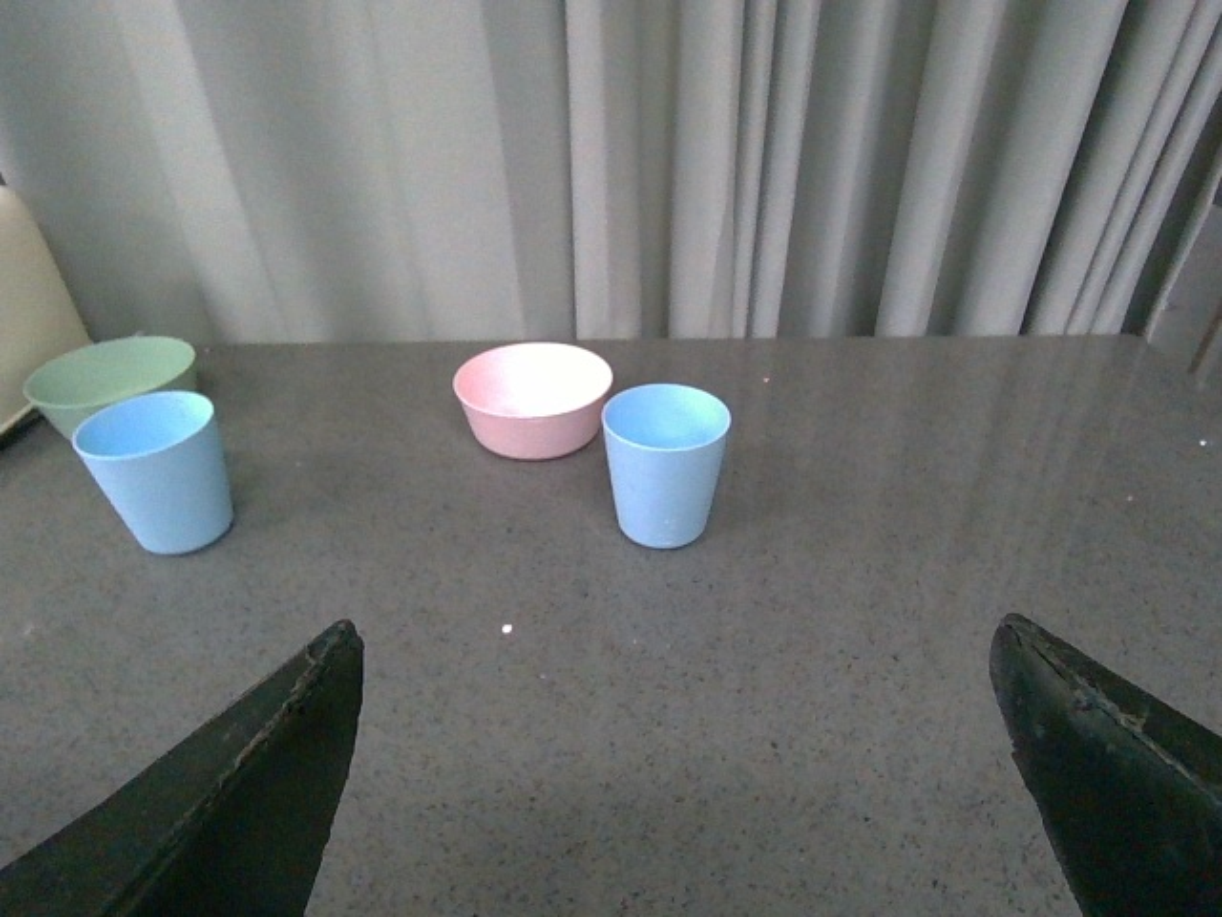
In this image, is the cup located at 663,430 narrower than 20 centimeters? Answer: yes
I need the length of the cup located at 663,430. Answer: 10.4 centimeters
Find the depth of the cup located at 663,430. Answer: 49.8 centimeters
